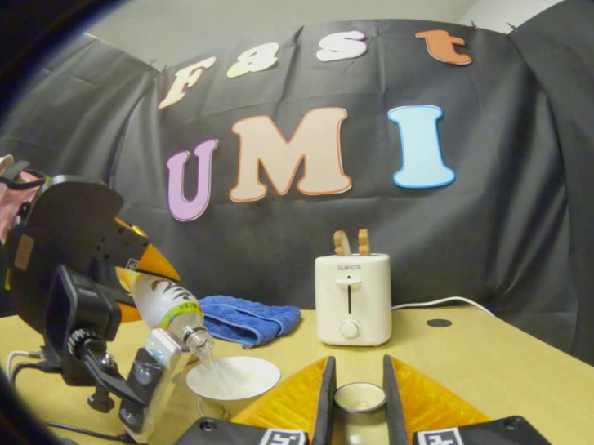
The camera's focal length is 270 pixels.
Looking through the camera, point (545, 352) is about 0.214 metres away.
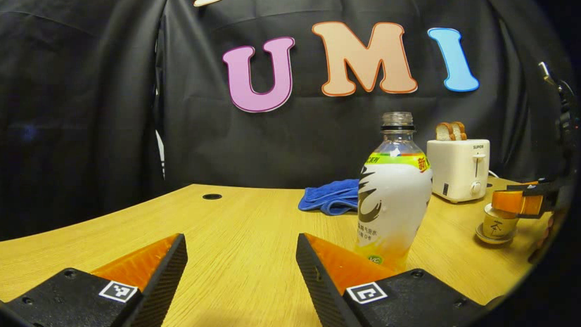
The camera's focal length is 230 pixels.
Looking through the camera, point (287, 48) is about 0.765 metres away.
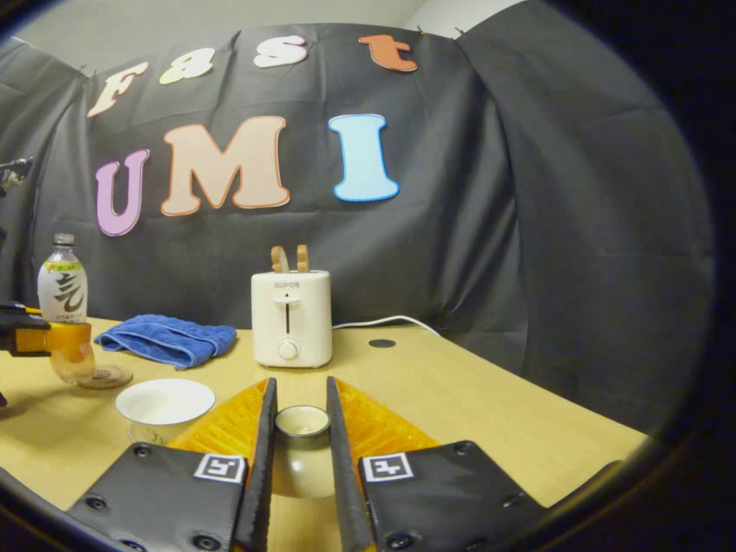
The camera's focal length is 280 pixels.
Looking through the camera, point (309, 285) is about 0.436 metres away.
